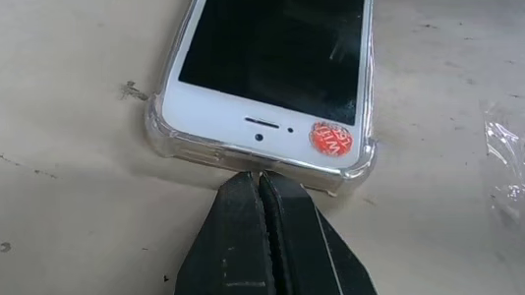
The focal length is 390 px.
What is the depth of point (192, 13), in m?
0.12
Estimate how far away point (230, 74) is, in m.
0.11
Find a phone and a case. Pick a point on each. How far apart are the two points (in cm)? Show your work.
Phone: at (266, 78), depth ~ 10.9 cm
Case: at (168, 142), depth ~ 9.8 cm
Gap across the image ~ 3.2 cm
Depth gap = 10.9 - 9.8 = 1.1 cm
Straight-line distance = sqrt(gap across the image**2 + depth gap**2) = sqrt(3.2**2 + 1.1**2) = 3.4 cm
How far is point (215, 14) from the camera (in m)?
0.12
